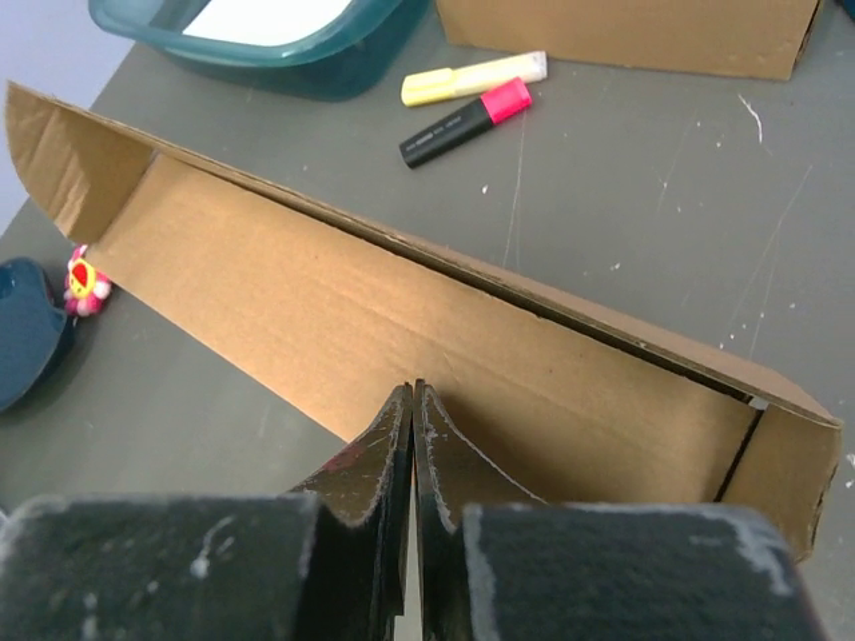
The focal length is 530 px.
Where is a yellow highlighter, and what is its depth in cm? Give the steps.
Pixel: (446, 83)
Edges: (401, 92), (547, 65)
Span in the image = sqrt((547 - 401)**2 + (92 - 65)**2) = 148 px
Real span ~ 11.7 cm
Distance from the camera = focal length * real span / span in the image = 530 * 11.7 / 148 = 41.9 cm
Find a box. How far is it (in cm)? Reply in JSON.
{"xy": [595, 406], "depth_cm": 13.4}
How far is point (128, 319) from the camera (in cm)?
46.6
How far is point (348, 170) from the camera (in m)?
0.438
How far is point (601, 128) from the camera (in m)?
0.371
